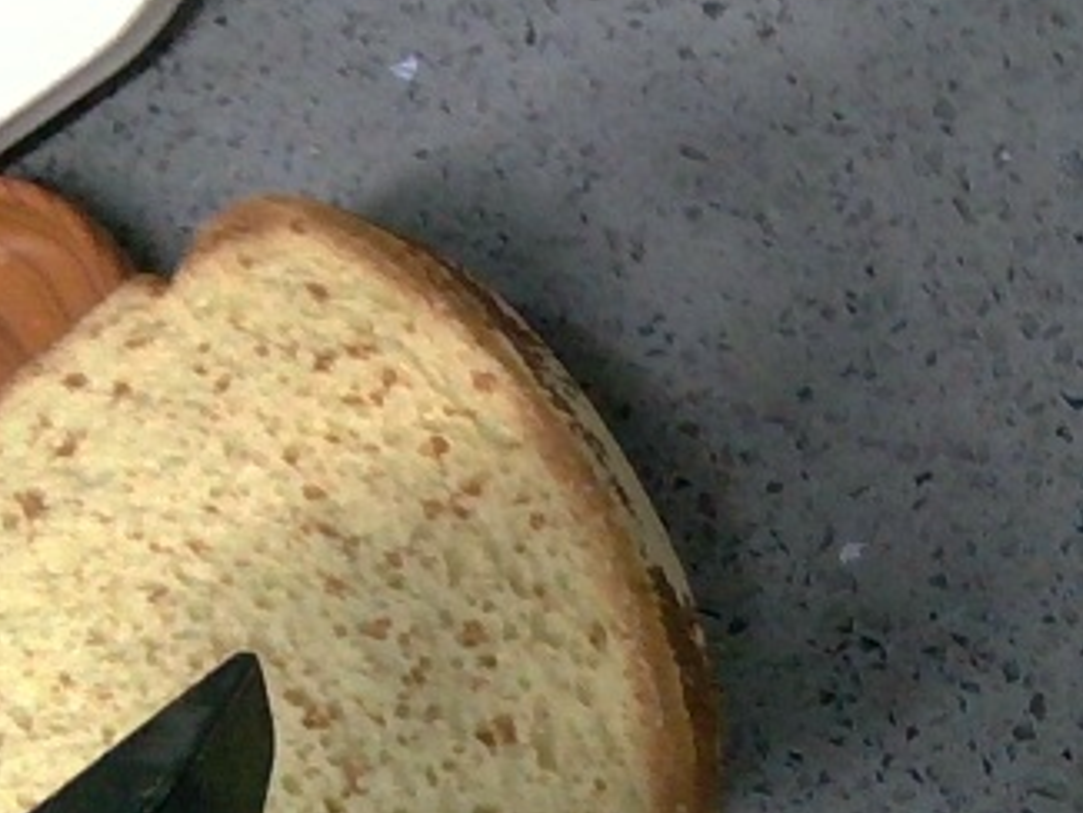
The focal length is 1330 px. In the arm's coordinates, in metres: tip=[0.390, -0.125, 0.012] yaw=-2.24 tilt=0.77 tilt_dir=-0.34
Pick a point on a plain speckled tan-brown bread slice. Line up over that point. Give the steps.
Plain speckled tan-brown bread slice: at (311, 454)
Where the gripper would land: (908, 673)
Offset right in the image ≈ -0.064 m
Offset up in the image ≈ 0.025 m
Image right, in the arm's axes = (cos(yaw), sin(yaw)) = (cos(-2.24), sin(-2.24)) = (-0.620, -0.784)
Image up, in the arm's axes = (-sin(yaw), cos(yaw)) = (0.784, -0.620)
Move = offset right · image right + offset up · image up = -0.064 · (-0.620, -0.784) + 0.025 · (0.784, -0.620) = (0.059, 0.035) m
Goal = tip + move = (0.390, -0.125) + (0.059, 0.035) = (0.449, -0.090) m
Length of the move = √(0.059² + 0.035²) = 0.069 m
Lined up already (within 0.02 m)? 0.069 ≥ 0.02, so no
